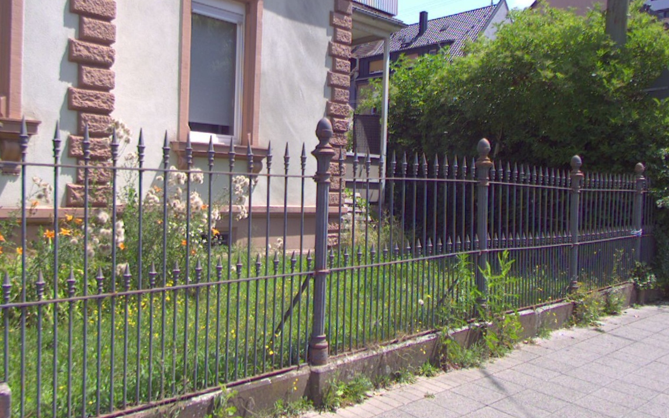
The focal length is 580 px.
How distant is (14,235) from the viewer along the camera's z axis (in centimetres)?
519

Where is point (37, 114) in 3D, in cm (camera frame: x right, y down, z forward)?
(-289, -89, 536)

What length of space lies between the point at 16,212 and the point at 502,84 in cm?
808

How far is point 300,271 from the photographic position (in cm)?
794

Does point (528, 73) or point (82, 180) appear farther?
point (528, 73)

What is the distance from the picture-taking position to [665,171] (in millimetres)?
8737

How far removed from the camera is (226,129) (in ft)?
29.4

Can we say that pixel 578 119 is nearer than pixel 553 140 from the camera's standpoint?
Yes

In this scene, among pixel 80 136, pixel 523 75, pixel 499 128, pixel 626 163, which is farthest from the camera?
pixel 499 128

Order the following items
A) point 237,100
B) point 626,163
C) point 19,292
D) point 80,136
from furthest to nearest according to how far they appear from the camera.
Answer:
1. point 626,163
2. point 237,100
3. point 80,136
4. point 19,292

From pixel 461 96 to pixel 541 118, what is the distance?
1600 mm

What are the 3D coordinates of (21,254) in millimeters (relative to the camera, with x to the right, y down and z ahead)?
(-2800, 396, 4909)

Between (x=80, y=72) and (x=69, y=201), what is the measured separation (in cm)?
127

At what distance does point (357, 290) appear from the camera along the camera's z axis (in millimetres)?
6550

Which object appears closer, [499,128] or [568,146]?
[568,146]

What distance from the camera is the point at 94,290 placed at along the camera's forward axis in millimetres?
5061

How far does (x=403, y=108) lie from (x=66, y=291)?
31.2 ft

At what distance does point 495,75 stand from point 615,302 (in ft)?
13.9

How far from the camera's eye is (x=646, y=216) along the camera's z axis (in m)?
8.90

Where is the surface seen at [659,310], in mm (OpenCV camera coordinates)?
(3947, 1198, 7804)

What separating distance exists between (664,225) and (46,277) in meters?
8.26

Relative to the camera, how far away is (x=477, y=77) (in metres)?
11.9

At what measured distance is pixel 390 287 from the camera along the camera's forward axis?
6340 millimetres
